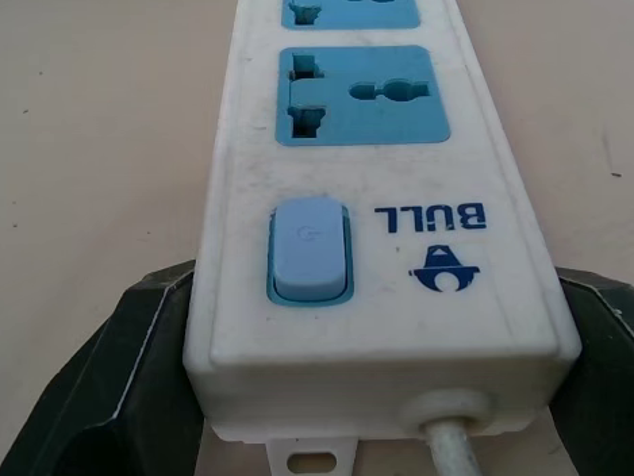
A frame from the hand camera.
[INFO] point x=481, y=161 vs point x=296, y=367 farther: point x=481, y=161
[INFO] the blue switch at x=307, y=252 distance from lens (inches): 3.0
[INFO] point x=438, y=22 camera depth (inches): 4.7
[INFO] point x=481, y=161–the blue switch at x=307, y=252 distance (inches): 1.4
